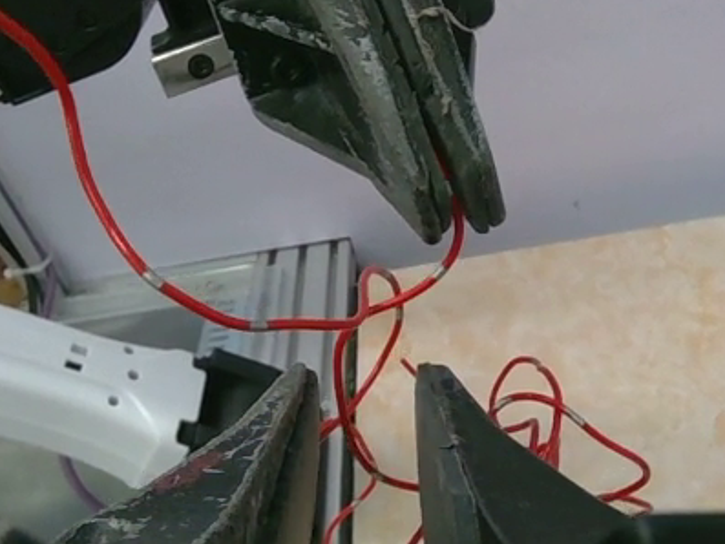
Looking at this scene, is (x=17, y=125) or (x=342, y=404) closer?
(x=342, y=404)

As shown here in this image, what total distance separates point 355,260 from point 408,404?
206 millimetres

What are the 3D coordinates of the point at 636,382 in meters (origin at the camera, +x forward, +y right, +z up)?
(0.551, 0.194, -0.078)

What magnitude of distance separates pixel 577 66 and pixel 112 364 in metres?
0.43

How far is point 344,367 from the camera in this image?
625 millimetres

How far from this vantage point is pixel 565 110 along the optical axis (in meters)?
0.65

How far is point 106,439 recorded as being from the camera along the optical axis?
0.40 m

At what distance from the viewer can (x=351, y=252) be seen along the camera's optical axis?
0.73 meters

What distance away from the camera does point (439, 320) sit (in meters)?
0.64

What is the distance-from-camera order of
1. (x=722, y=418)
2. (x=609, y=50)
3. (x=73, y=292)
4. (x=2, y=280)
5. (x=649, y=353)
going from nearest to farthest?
1. (x=722, y=418)
2. (x=649, y=353)
3. (x=609, y=50)
4. (x=2, y=280)
5. (x=73, y=292)

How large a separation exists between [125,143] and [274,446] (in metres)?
0.63

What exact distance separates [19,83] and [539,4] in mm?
431

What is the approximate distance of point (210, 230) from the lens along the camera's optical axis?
74.5 cm

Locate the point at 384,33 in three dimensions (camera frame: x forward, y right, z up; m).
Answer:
(0.142, 0.004, 0.043)

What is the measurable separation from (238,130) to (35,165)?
183 mm

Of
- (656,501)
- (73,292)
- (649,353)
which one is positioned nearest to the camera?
(656,501)

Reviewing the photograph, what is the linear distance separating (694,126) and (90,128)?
51.1cm

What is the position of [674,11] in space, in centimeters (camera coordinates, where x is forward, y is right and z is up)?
(59.3, 24.0, 19.9)

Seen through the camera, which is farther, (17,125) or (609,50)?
(17,125)

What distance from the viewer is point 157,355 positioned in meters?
0.43

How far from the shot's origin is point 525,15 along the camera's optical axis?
598mm

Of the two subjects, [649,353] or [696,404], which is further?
[649,353]

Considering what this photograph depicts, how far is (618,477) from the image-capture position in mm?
500
